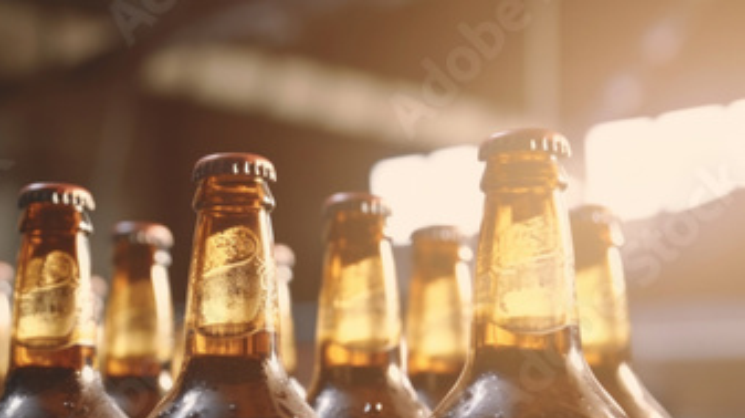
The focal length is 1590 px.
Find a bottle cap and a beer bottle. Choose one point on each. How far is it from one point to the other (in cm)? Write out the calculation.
Bottle cap: at (525, 142), depth: about 51.1 cm
Beer bottle: at (527, 399), depth: about 50.6 cm
Gap across the image: about 8.2 cm
Depth gap = 51.1 - 50.6 = 0.5 cm
Straight-line distance = sqrt(gap across the image^2 + depth gap^2) = sqrt(8.2^2 + 0.5^2) = 8.2 cm
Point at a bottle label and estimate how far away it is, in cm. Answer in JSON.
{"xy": [233, 284], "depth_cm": 53.0}
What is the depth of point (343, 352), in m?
0.613
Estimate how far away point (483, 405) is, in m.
0.511
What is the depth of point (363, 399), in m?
0.604
